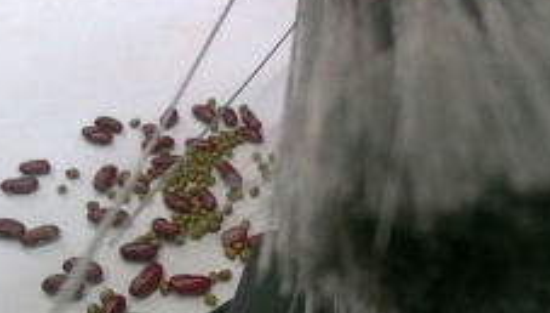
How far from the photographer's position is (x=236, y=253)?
0.23 meters

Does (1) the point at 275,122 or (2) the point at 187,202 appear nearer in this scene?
(2) the point at 187,202

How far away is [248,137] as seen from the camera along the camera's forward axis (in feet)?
0.95

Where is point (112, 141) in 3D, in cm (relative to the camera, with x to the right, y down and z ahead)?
(-8.3, -0.8, 28.0)

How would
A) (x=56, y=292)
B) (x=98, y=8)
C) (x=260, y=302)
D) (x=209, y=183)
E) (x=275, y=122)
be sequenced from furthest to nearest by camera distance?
(x=98, y=8) → (x=275, y=122) → (x=209, y=183) → (x=56, y=292) → (x=260, y=302)

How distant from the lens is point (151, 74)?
0.33 metres

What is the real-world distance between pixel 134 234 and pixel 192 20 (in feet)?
0.65

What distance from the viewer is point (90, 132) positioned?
0.28 metres

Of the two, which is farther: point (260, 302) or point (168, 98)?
point (168, 98)

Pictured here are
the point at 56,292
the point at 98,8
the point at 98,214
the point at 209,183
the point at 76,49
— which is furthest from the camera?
the point at 98,8

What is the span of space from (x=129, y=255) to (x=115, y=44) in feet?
0.57

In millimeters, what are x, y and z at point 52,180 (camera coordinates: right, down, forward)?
(-104, 11, 257)

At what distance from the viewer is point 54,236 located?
0.23 meters

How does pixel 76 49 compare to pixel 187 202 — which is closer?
pixel 187 202

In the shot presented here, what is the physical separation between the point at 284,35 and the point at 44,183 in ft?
0.65

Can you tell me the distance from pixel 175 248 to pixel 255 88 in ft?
0.43

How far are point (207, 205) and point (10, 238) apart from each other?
82 millimetres

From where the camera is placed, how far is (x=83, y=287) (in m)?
0.21

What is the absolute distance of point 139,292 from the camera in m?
0.21

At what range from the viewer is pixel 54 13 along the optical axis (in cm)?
37.1

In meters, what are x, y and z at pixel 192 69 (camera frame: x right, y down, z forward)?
(-0.051, -0.055, 0.338)

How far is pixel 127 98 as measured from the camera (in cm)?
30.9

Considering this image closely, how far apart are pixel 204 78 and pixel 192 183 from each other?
91mm
